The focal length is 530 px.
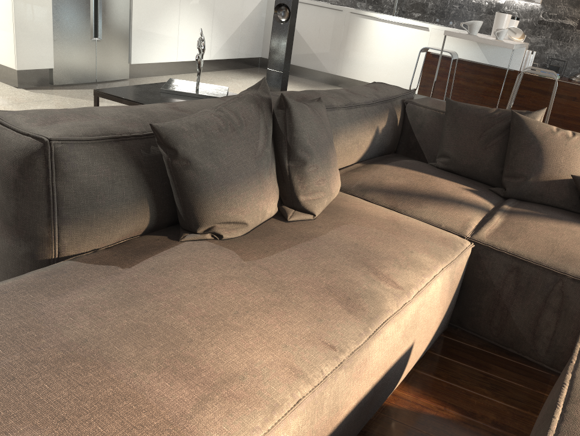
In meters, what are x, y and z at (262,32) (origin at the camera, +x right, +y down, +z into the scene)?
(-0.37, -2.53, 7.27)

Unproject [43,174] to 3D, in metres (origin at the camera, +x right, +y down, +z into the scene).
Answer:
(-0.57, -0.10, 1.31)

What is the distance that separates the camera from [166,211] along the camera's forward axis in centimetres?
152

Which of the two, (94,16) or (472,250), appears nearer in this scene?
(472,250)

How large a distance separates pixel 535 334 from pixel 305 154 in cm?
100

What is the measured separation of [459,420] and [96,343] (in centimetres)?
106

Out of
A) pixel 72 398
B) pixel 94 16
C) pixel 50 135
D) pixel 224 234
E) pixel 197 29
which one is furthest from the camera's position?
pixel 197 29

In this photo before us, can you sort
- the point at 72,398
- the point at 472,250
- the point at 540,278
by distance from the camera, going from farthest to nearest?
1. the point at 472,250
2. the point at 540,278
3. the point at 72,398

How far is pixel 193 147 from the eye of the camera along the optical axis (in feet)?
4.52

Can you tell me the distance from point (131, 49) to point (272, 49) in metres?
2.99

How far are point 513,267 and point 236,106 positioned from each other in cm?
106

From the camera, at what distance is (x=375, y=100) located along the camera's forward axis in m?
2.53

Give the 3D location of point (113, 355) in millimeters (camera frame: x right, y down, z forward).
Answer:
(-320, 250, 1009)

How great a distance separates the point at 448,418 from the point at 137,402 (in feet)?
3.26

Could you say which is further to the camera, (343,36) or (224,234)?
(343,36)

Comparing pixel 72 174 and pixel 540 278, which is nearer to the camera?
pixel 72 174

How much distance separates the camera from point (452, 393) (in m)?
1.64

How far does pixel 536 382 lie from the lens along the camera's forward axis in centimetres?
174

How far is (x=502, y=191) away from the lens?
7.24 ft

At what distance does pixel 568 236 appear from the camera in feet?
6.00

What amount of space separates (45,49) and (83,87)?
420 millimetres

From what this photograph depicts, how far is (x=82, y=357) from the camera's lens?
3.27 feet

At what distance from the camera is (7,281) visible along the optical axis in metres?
1.24
